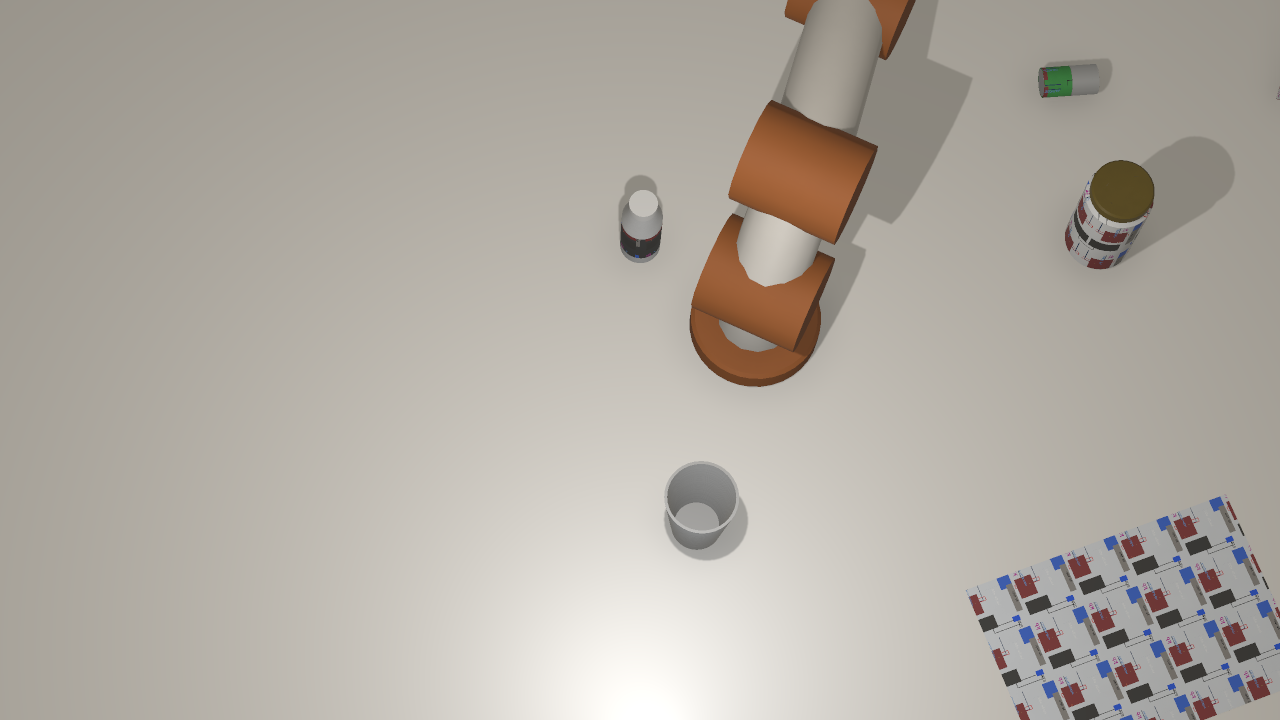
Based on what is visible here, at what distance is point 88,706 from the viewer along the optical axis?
2.797 meters

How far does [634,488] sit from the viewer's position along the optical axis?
9.474ft

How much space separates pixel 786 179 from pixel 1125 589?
0.584 metres

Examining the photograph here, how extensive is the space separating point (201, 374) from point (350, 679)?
0.365 m

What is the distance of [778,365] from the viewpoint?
2.898 metres

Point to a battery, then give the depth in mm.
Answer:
(1068,80), 3016 mm

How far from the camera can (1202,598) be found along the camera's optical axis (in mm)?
2868

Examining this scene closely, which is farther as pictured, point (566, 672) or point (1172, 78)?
point (1172, 78)

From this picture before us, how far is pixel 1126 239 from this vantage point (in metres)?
2.897

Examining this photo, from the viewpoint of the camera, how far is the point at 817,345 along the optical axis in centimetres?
294.4

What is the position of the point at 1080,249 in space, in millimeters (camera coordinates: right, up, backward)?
(468, 117, -2948)

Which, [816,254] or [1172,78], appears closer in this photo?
[816,254]

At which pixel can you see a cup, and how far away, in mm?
(700, 503), 2880 mm

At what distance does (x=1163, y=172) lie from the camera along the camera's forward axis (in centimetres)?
302.0

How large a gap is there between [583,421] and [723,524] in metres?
0.225

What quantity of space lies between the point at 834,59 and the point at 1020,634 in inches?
24.49

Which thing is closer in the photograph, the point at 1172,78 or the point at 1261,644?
the point at 1261,644

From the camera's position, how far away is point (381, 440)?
9.501 feet

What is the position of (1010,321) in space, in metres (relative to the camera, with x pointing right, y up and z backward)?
(0.395, 0.041, -2.959)
